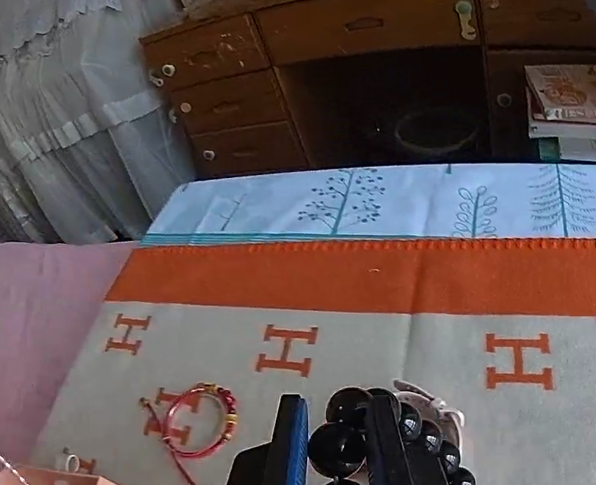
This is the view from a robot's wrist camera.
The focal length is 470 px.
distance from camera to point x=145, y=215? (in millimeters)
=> 1507 mm
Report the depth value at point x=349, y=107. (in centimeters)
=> 139.0 cm
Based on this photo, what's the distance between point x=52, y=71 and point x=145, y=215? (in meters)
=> 0.572 m
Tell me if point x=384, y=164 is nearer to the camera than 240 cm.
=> yep
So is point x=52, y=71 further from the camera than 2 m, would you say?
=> nope
